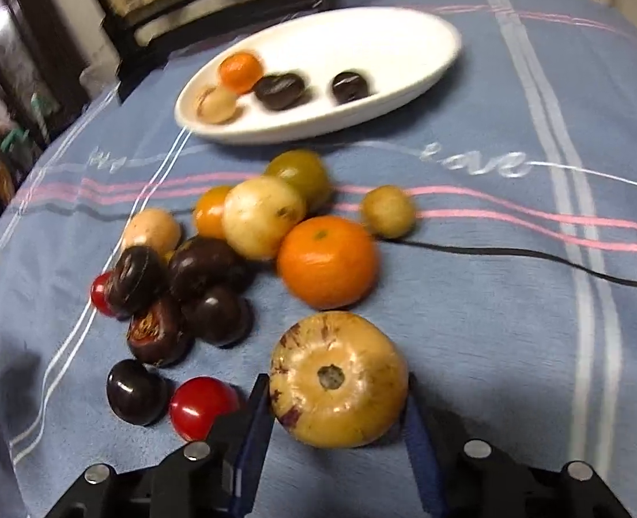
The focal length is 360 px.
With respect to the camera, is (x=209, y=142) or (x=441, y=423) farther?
(x=209, y=142)

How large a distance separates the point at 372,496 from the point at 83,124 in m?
0.630

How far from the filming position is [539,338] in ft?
0.413

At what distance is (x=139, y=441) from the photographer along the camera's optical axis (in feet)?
0.492

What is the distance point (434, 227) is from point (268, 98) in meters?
0.176

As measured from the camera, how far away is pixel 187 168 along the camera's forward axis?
0.278 metres

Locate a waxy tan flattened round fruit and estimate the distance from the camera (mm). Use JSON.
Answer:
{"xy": [338, 378], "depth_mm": 100}

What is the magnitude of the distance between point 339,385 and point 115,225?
0.255 m

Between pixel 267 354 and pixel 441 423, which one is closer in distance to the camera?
pixel 441 423

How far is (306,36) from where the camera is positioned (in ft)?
1.142

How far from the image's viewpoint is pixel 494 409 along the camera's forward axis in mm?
118

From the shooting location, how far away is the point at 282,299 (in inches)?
7.01

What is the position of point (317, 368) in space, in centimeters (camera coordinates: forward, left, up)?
(10.3, 0.0, -3.3)

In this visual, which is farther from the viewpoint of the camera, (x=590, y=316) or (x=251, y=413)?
(x=590, y=316)

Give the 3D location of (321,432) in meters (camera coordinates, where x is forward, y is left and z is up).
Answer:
(0.096, -0.001, -0.051)

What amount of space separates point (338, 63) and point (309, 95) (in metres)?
0.064

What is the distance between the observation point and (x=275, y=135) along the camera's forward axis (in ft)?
0.734

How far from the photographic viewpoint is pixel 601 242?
0.450ft
